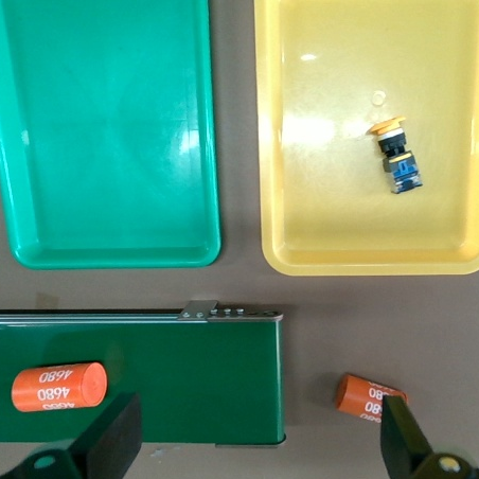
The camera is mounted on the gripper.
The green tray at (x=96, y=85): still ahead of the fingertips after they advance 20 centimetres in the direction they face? yep
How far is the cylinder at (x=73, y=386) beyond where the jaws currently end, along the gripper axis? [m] 0.264 metres
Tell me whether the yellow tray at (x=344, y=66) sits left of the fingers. nope
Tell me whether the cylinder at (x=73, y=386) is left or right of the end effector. left
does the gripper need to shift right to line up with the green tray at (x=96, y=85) nope
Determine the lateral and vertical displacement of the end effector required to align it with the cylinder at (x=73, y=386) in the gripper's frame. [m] left by 0.221 metres; down by 0.111 metres
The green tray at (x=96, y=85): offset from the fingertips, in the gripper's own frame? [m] left by 0.208 metres; up by 0.218 metres; forward by 0.328 metres
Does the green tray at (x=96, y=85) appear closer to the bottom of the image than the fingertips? nope
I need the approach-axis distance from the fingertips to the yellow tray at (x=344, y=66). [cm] 31.4 centimetres
